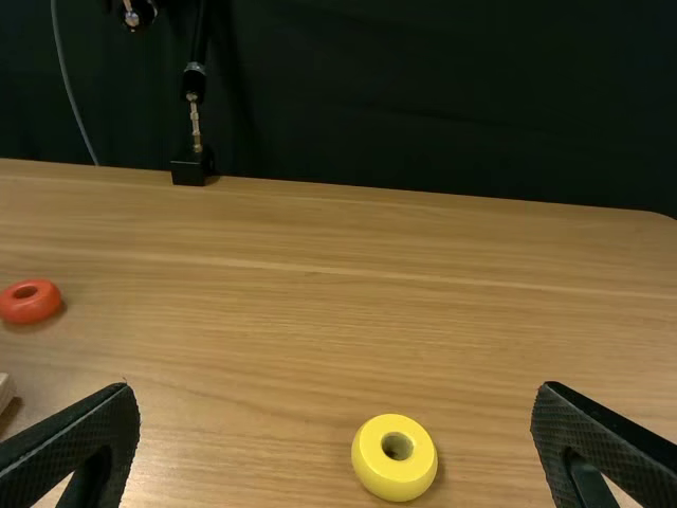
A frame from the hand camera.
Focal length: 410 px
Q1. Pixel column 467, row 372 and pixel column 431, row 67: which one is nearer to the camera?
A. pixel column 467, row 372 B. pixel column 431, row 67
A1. A

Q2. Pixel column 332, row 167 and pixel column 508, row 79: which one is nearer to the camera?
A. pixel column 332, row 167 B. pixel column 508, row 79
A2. B

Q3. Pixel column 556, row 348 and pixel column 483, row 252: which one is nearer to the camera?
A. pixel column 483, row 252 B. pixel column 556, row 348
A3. B

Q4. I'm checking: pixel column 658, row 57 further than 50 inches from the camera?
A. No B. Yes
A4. A

